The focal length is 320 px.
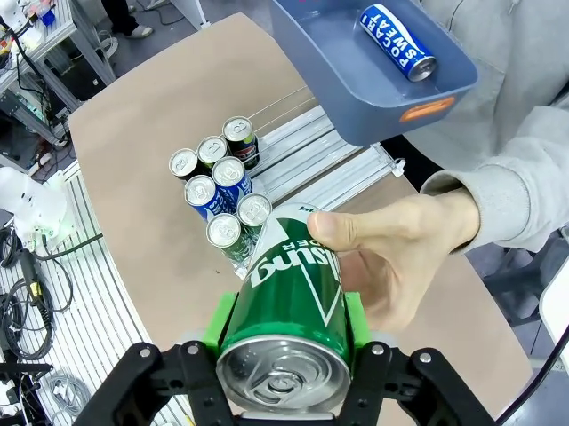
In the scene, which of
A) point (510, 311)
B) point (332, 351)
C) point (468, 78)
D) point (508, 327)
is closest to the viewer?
point (332, 351)

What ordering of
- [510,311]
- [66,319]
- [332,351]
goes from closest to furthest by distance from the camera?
[332,351]
[66,319]
[510,311]

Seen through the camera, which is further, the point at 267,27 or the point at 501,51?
the point at 267,27

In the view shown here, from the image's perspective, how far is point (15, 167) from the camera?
163.8cm

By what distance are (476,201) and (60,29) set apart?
181.8 centimetres

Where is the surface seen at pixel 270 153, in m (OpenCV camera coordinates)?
(-0.025, -0.139, 0.639)

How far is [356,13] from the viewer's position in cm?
44.2

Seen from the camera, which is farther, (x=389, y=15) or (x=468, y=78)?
(x=389, y=15)

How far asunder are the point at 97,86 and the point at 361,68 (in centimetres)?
183.7

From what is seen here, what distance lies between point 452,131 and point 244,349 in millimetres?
597

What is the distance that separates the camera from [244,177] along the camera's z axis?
48.3 centimetres

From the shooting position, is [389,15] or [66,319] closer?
[389,15]

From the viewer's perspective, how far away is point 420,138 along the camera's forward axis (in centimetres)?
62.8

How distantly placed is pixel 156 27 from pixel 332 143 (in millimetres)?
2215

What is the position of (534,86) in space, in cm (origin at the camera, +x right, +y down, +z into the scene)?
(36.5, -19.6, 32.9)

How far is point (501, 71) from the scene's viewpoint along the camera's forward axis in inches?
14.39

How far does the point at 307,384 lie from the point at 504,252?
5.750 ft

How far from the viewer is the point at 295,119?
2.157 feet

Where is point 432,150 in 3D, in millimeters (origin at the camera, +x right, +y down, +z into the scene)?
(319, -152, 621)

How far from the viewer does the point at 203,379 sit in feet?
0.282

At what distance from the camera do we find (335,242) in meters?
0.163

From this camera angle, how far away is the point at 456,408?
7.0 centimetres

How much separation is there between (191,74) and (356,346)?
795 millimetres
